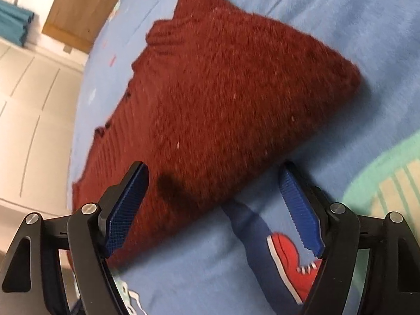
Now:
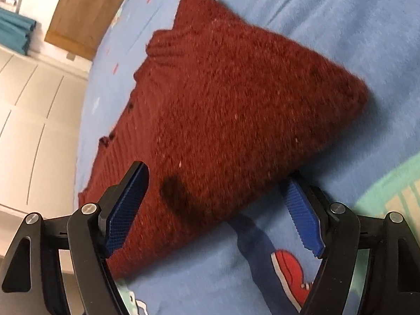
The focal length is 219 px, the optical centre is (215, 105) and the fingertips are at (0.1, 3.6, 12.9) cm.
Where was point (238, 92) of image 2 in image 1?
[237, 74]
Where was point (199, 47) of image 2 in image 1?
[199, 34]
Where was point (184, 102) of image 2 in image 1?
[183, 86]
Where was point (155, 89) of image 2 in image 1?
[154, 77]
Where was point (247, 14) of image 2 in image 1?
[246, 6]
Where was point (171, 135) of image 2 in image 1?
[169, 118]
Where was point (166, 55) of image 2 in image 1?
[165, 44]
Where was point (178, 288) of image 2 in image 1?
[172, 276]
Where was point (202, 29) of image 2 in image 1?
[203, 17]
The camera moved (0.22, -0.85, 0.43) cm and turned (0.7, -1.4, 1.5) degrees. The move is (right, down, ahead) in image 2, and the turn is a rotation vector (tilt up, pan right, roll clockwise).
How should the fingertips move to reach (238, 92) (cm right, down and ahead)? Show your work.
Match in image 1: (237, 74)
Lens distortion: small
With the camera's turn undone = (237, 74) rotated by (-0.7, 1.4, -1.5) degrees = (242, 76)
Parallax in y = 76 − 92 = -16 px
Pixels from centre = 76 − 105 = -29 px
Depth = (focal length × move down − pixels from centre × move ahead) ÷ parallax = (219 × (-0.85) − (-29) × 0.43) ÷ (-16) = (-186.15 − (-12.47)) ÷ (-16) = -173.68 ÷ (-16) = 10.9 cm
Right of the camera = (x − centre x) × depth ÷ focal length = (238 − 215) × 10.9 ÷ 219 = 1.1 cm
Down from the camera = (y − centre y) × depth ÷ focal length = (92 − 105) × 10.9 ÷ 219 = -0.6 cm
From the fingertips = (right, down, depth) − fingertips = (1.1, -0.6, 10.9) − (0.1, 3.6, 12.9) = (1.0, -4.2, -2.0) cm
Would closing now pinch that exact spot? no
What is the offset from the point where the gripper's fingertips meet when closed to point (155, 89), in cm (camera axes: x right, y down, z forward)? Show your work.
Match in image 1: (154, 77)
Lens distortion: small
With the camera's turn undone = (154, 77) rotated by (-0.7, 1.4, -1.5) degrees = (159, 81)
Parallax in y = 81 − 89 = -8 px, too small to triangulate
Depth by eye ≈ 20.8 cm
Right of the camera = (x − centre x) × depth ÷ focal length = (155 − 215) × 20.8 ÷ 219 = -5.7 cm
Down from the camera = (y − centre y) × depth ÷ focal length = (89 − 105) × 20.8 ÷ 219 = -1.5 cm
From the fingertips = (right, down, depth) − fingertips = (-5.7, -1.5, 20.8) − (0.1, 3.6, 12.9) = (-5.8, -5.1, 7.9) cm
Would closing now pinch that exact spot? no
